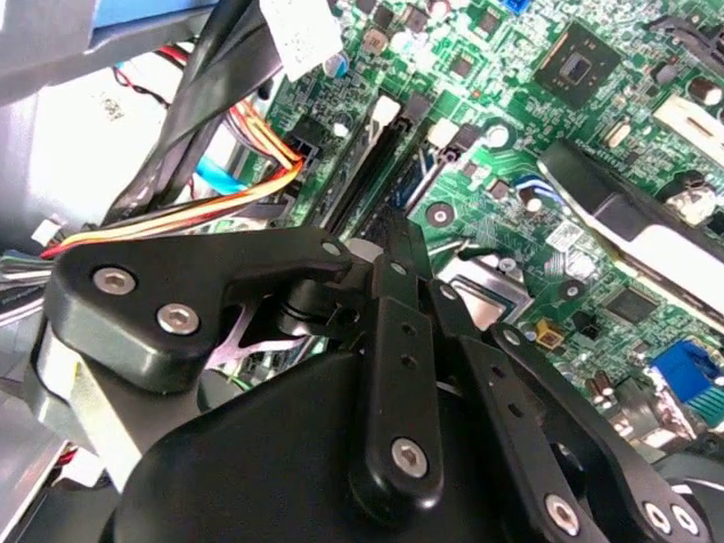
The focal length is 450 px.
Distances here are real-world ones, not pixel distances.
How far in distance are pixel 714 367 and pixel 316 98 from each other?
0.225 metres

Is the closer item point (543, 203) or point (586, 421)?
point (586, 421)

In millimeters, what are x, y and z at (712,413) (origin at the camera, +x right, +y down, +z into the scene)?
(162, 66, 208)

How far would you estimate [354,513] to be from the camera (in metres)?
0.061

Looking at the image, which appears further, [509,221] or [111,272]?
[509,221]

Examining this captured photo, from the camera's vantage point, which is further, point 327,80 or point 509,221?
point 509,221

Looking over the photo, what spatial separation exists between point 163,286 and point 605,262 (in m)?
0.189

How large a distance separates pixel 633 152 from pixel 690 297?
7.2 centimetres

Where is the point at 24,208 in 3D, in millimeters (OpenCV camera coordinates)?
(-163, -31, 215)

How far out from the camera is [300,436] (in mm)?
69

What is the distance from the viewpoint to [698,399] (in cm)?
20.8

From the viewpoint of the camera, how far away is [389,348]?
0.285 ft

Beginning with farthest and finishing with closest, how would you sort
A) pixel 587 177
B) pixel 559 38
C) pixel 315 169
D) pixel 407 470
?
pixel 315 169
pixel 559 38
pixel 587 177
pixel 407 470

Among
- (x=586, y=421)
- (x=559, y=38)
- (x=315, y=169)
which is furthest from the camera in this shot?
(x=315, y=169)

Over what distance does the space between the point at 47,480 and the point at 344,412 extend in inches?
7.70

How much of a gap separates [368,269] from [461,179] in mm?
72

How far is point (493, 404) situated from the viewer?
0.281 feet

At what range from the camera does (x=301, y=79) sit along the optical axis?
16.1cm

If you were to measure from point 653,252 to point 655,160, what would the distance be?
7.8cm

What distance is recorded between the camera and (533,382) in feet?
0.363

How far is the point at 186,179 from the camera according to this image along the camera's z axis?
0.455 ft

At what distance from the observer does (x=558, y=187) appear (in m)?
0.133

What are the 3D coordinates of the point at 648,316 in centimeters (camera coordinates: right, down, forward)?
(13.9, 2.2, 21.8)
